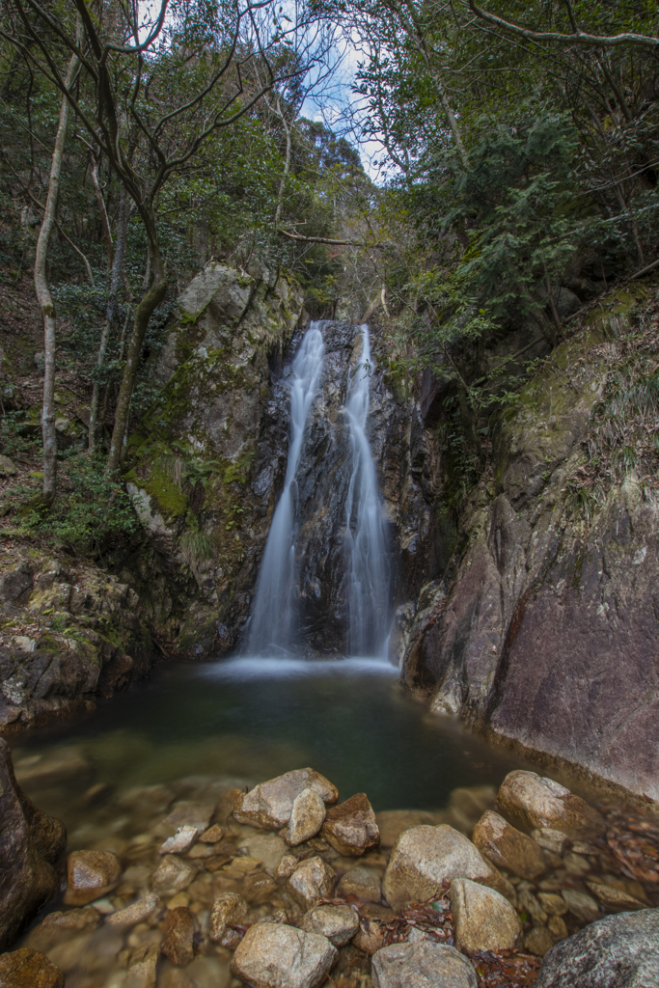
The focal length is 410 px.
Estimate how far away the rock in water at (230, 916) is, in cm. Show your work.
Endpoints: (220, 894), (220, 940)
Physical span: about 29.3 cm
Span in the image = 940 - 894 = 46 px
Distance = focal length * physical span / span in the image = 410 * 29.3 / 46 = 261.2 cm
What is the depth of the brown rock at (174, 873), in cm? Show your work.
Endpoints: (183, 860), (160, 897)
Physical span: about 30.6 cm
Span in the image = sqrt((183 - 160)^2 + (897 - 860)^2) = 44 px
Distance = focal length * physical span / span in the image = 410 * 30.6 / 44 = 285.1 cm
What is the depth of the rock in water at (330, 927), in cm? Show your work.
Endpoints: (301, 925), (359, 925)
Physical span: about 35.2 cm
Span in the image = 359 - 301 = 58 px
Distance = focal length * physical span / span in the image = 410 * 35.2 / 58 = 248.8 cm
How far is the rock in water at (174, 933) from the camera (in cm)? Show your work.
Endpoints: (179, 906), (179, 967)
Physical span: about 36.6 cm
Span in the image = 967 - 906 = 61 px
Distance = focal length * physical span / span in the image = 410 * 36.6 / 61 = 246.0 cm
